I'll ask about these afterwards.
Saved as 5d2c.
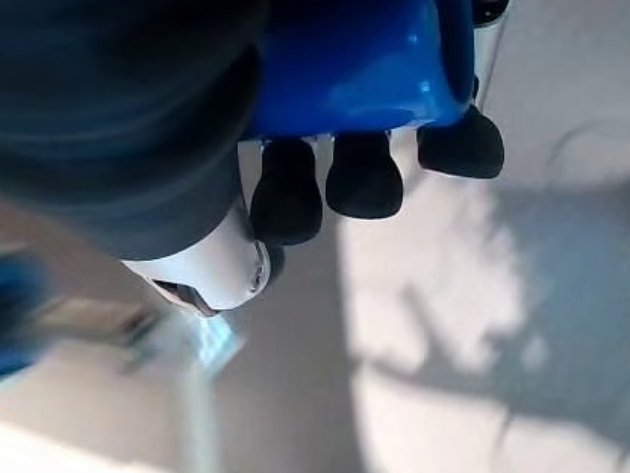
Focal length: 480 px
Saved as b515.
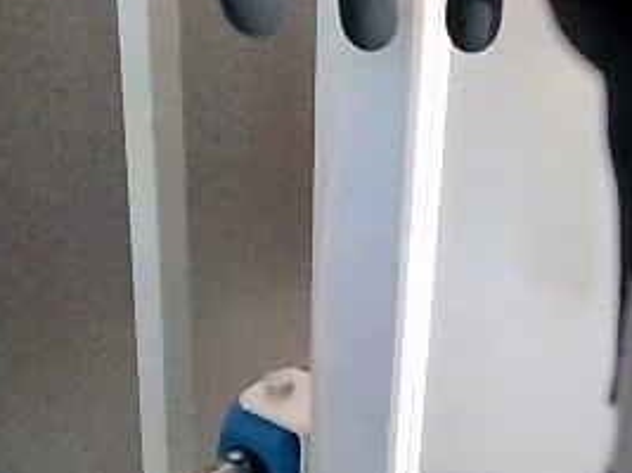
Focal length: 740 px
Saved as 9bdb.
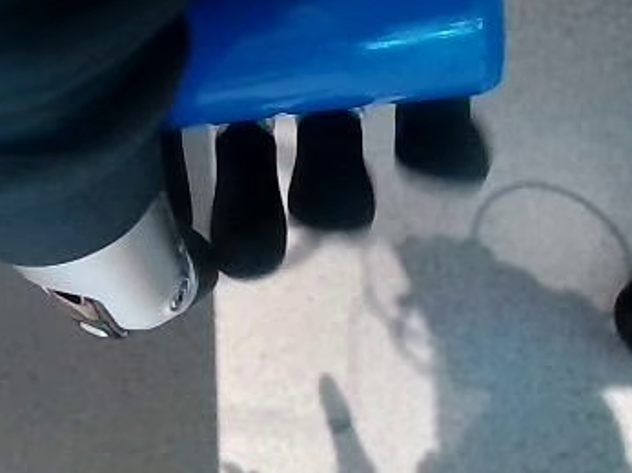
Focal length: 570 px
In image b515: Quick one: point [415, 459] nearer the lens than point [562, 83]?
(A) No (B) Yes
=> A
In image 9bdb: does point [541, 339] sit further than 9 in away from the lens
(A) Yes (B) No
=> A
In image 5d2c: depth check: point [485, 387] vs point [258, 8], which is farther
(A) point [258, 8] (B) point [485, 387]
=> B
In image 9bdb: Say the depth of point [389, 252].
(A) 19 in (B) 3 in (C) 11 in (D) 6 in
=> A
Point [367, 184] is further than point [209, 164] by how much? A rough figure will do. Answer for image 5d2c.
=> 2 in
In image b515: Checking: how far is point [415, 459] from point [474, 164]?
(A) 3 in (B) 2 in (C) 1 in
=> A
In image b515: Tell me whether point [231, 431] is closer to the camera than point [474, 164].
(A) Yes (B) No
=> B
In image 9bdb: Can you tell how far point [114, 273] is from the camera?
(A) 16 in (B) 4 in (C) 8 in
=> B
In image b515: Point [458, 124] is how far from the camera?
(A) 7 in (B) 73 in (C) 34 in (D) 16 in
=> A
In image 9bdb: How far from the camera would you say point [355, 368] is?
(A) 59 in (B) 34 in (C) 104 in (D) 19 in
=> D
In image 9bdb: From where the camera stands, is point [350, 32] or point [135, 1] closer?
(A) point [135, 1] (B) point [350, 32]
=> A
